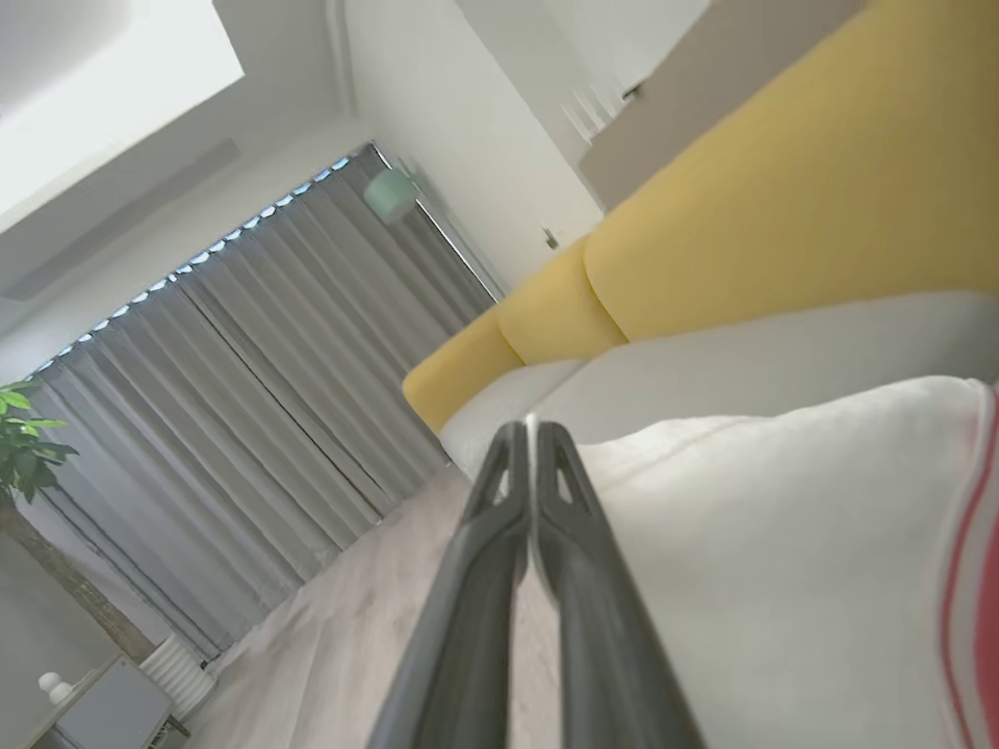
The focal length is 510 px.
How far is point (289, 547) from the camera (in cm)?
326.2
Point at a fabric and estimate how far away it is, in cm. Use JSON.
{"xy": [245, 430], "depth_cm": 320.8}
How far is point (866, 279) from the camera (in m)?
0.756
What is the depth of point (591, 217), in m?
1.888
